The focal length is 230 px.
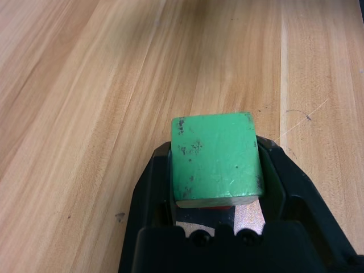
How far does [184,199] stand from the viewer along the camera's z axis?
0.11 meters

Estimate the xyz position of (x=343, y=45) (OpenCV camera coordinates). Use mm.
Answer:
(170, -97, 236)

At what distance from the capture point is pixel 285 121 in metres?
0.20

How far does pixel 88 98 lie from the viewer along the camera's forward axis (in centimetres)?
20.8

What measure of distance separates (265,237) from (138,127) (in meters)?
0.15

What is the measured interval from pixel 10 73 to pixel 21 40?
0.04 m

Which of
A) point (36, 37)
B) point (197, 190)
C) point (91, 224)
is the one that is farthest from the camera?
point (36, 37)

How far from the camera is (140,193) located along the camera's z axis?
8.9 cm

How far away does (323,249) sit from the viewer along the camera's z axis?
6.7cm

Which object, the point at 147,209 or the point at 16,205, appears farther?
the point at 16,205

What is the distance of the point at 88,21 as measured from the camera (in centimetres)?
25.0

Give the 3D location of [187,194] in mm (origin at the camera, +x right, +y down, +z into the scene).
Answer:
(3, 27, 108)

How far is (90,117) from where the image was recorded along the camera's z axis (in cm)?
20.0

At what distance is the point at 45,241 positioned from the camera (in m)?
0.16

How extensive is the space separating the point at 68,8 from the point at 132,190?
8.98 inches

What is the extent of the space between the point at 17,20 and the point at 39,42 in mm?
45

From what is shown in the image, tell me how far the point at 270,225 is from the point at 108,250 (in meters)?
0.13

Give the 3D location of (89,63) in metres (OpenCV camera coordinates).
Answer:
(-0.093, -0.075, 0.225)

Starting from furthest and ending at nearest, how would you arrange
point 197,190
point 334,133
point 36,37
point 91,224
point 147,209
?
point 36,37, point 334,133, point 91,224, point 197,190, point 147,209

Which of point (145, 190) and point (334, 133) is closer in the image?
point (145, 190)

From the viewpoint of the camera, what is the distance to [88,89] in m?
0.21

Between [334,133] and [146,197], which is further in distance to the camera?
[334,133]

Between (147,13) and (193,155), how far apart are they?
0.21 m
